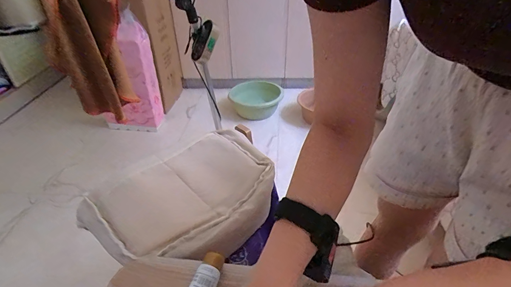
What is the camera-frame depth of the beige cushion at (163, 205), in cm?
57.5
